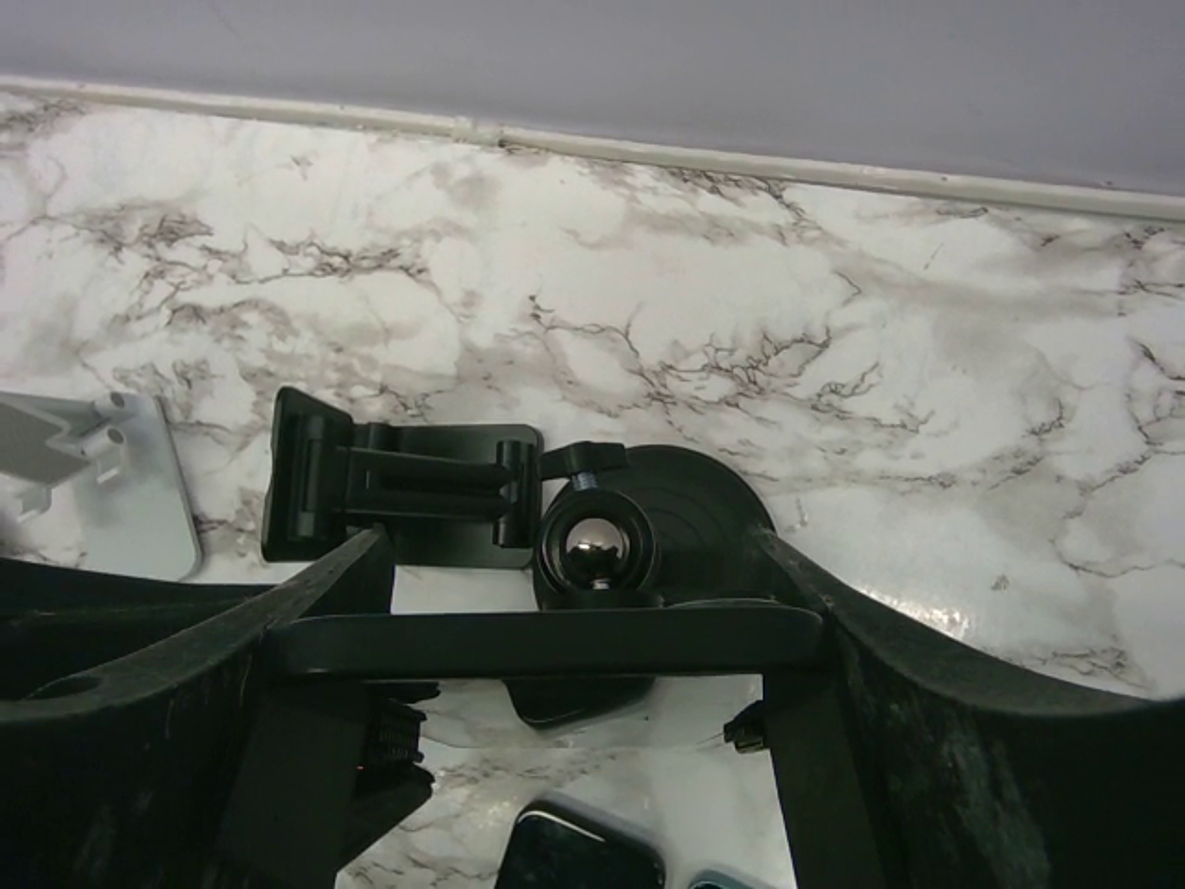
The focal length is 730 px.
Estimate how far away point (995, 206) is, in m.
0.33
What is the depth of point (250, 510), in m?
0.39
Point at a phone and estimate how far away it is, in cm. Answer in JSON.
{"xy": [558, 851], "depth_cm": 32.2}
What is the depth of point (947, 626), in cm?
30.9
